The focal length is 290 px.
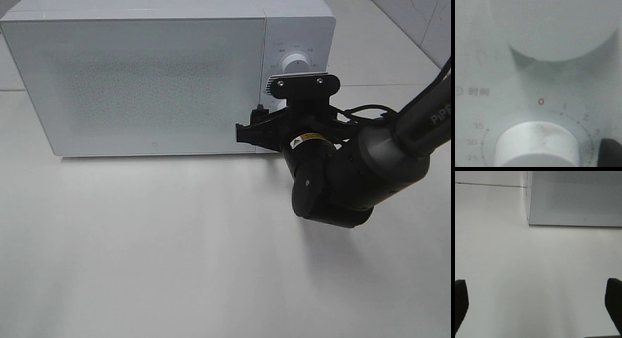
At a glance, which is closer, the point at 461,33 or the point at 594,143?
the point at 461,33

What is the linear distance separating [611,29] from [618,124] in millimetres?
50

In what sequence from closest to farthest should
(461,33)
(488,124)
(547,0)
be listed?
(547,0)
(461,33)
(488,124)

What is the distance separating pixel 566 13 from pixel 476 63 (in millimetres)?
40

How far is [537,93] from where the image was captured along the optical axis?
109 millimetres

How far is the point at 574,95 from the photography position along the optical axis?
0.363ft

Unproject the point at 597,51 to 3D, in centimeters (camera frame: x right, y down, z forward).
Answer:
(2.0, -1.1, 10.1)

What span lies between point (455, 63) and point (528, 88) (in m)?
0.028

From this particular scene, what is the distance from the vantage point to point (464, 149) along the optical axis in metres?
0.124

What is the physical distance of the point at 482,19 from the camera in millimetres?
94

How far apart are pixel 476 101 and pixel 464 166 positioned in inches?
1.47

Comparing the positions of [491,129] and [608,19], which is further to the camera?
[491,129]

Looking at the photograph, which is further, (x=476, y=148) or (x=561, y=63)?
(x=476, y=148)

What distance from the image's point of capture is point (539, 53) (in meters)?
0.084

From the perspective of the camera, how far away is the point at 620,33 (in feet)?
0.321

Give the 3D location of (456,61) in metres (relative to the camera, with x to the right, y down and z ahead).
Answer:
(-0.029, -0.008, 0.101)

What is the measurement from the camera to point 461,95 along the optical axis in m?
0.109

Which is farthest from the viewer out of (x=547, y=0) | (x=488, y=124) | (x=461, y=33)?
(x=488, y=124)

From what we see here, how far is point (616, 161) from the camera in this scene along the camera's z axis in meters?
0.108

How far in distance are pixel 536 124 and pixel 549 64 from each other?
1.06 inches

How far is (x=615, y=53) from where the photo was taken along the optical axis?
10.2 cm

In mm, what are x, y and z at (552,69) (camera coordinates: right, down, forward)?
(5, -5, 104)
